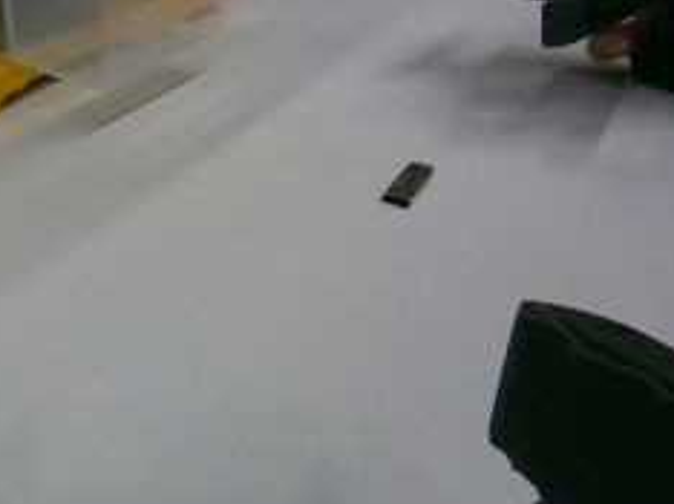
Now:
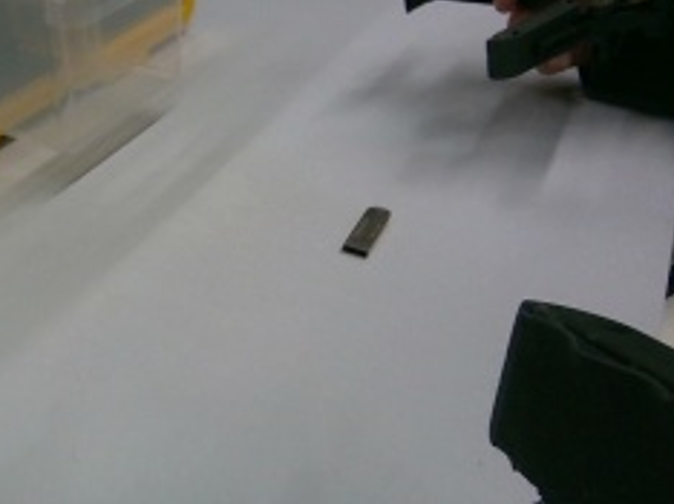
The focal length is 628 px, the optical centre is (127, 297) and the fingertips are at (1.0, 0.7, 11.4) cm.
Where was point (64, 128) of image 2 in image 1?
[103, 73]
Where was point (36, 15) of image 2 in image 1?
out of view
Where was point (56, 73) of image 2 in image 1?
[98, 22]
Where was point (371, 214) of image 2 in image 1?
[413, 169]
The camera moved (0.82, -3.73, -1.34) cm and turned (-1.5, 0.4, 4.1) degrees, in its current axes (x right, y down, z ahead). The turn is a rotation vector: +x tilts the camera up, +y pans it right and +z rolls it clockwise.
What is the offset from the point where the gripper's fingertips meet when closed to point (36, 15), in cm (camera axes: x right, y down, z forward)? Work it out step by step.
In image 1: out of view, so can't triangulate
Estimated depth: about 28.5 cm
Right of the camera = (x - centre x) * depth / focal length = (36 - 127) * 28.5 / 628 = -4.1 cm
Down from the camera = (y - centre y) * depth / focal length = (15 - 297) * 28.5 / 628 = -12.8 cm
Offset = (right, down, depth) - fingertips = (-4.1, -12.8, 28.5) - (1.0, 0.7, 11.4) = (-5.1, -13.5, 17.1) cm
If I closed now, would that point be between the fingertips? no
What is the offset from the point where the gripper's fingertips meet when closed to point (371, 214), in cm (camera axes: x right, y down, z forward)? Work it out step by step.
In image 1: (413, 169)
Lens distortion: small
Without the rotation = (413, 169) rotated by (1.5, -0.4, -4.1) degrees = (399, 132)
Disparity in y = 132 - 214 = -82 px
Pixels from centre = 132 - 297 = -165 px
Depth = (focal length * move down - pixels from centre * move ahead) / disparity = (628 * (-3.73) - (-165) * (-1.34)) / (-82) = (-2342.44 - 221.1) / (-82) = -2563.54 / (-82) = 31.3 cm
Right of the camera = (x - centre x) * depth / focal length = (371 - 127) * 31.3 / 628 = 12.2 cm
Down from the camera = (y - centre y) * depth / focal length = (214 - 297) * 31.3 / 628 = -4.1 cm
Offset = (right, down, depth) - fingertips = (12.2, -4.1, 31.3) - (1.0, 0.7, 11.4) = (11.2, -4.8, 19.9) cm
If I closed now, would that point be between the fingertips? no
